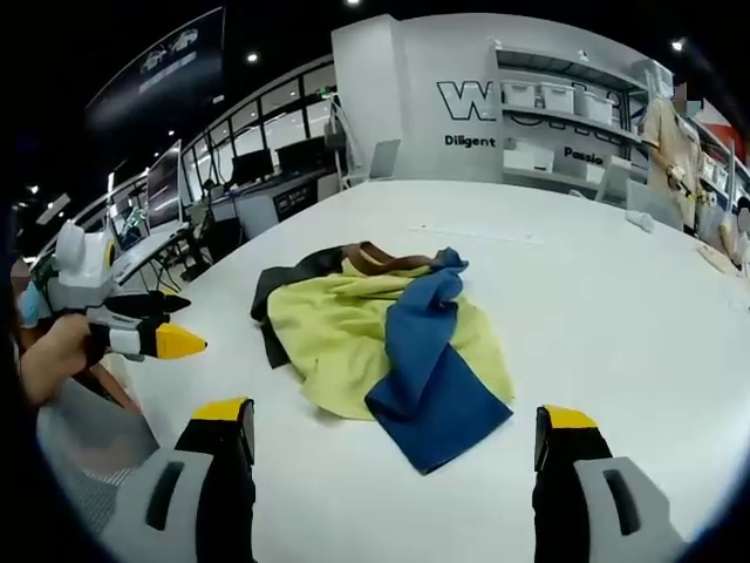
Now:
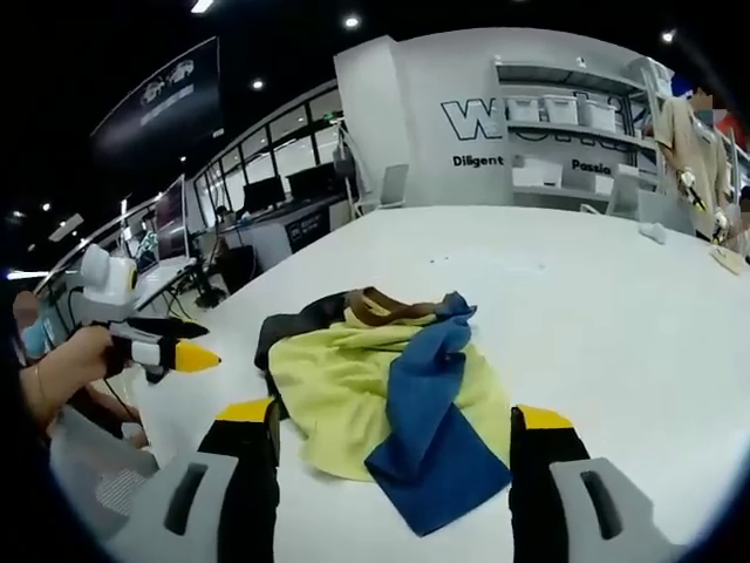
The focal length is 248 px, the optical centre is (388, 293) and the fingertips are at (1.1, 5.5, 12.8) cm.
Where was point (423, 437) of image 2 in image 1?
[421, 374]
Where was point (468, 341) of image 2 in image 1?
[459, 292]
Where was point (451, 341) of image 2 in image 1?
[444, 290]
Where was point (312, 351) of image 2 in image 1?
[310, 296]
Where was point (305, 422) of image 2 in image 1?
[305, 363]
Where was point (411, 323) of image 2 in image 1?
[405, 274]
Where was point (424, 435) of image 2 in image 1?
[423, 372]
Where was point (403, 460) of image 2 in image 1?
[403, 395]
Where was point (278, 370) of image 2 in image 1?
[277, 313]
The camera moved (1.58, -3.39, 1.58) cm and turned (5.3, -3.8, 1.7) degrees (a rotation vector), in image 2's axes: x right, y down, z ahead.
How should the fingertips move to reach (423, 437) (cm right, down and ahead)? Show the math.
Match in image 1: (421, 374)
Lens distortion: too large to triangulate
Estimated depth ≈ 17.1 cm
Right of the camera ≈ 2.8 cm
Down from the camera ≈ 11.3 cm
Offset = (right, down, depth) − fingertips = (2.8, 11.3, 17.1) − (1.1, 5.5, 12.8) = (1.7, 5.8, 4.3) cm
Between the fingers? no
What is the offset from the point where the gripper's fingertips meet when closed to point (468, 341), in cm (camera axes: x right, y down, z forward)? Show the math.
Match in image 1: (459, 292)
Lens distortion: too large to triangulate
Estimated depth ≈ 26.8 cm
Right of the camera ≈ 9.1 cm
Down from the camera ≈ 5.5 cm
Offset = (right, down, depth) − fingertips = (9.1, 5.5, 26.8) − (1.1, 5.5, 12.8) = (8.0, 0.0, 14.0) cm
Between the fingers? no
